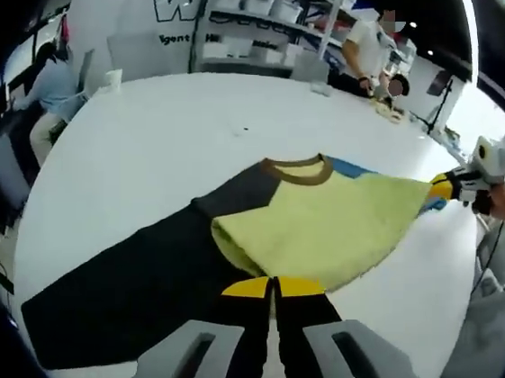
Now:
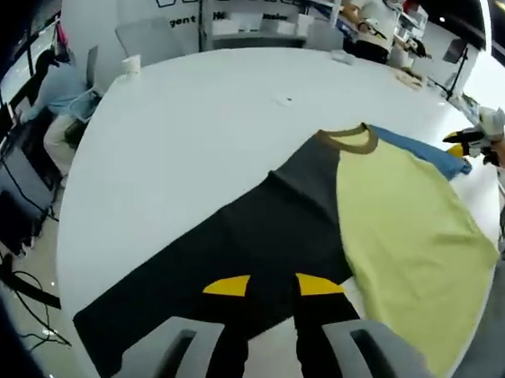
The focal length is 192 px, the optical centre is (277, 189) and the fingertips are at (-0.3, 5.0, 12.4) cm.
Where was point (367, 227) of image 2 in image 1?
[297, 256]
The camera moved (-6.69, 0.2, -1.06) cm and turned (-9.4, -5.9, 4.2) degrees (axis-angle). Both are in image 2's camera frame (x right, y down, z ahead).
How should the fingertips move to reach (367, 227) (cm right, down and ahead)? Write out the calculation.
Match in image 1: (297, 256)
Lens distortion: too large to triangulate
Depth by eye ≈ 20.8 cm
Right of the camera ≈ 10.8 cm
Down from the camera ≈ 4.5 cm
From the fingertips = (right, down, depth) - fingertips = (10.8, 4.5, 20.8) - (-0.3, 5.0, 12.4) = (11.1, -0.5, 8.4) cm
Between the fingers? no
